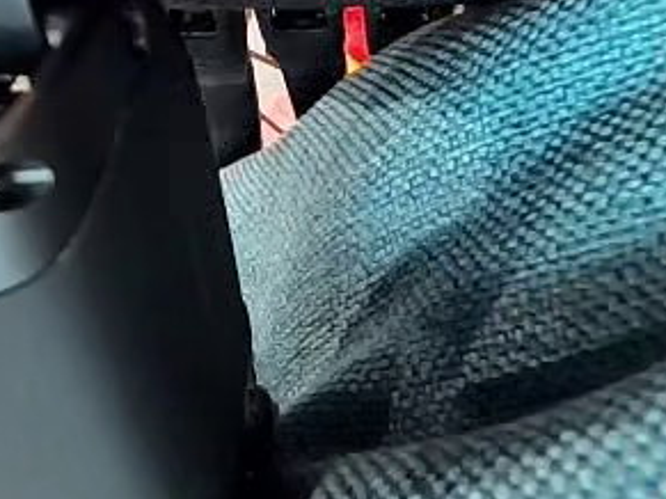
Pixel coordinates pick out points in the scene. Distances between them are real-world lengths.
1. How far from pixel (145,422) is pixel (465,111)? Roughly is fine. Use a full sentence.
In the real scene, pixel (465,111) and pixel (145,422) are separated by 45 mm, point to point.
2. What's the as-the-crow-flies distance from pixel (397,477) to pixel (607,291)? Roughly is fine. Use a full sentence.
Measured point to point, pixel (397,477) and pixel (607,291) are 26 mm apart.
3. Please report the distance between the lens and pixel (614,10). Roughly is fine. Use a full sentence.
The camera's distance to pixel (614,10) comes out to 69 mm.
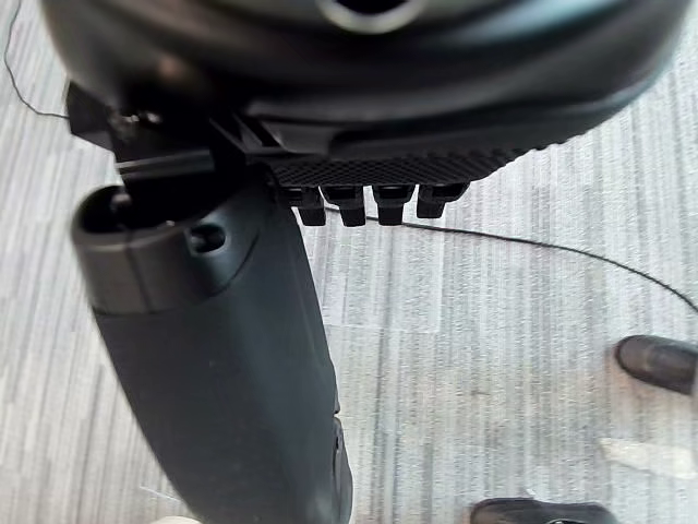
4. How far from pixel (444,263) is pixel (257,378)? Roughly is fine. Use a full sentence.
In the real scene, pixel (257,378) and pixel (444,263) are separated by 575 mm, point to point.
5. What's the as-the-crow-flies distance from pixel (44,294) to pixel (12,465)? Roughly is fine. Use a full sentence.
Measured point to point, pixel (44,294) and pixel (12,465) are 508 mm apart.
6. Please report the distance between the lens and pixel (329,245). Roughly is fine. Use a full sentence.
The camera's distance to pixel (329,245) comes out to 682 mm.
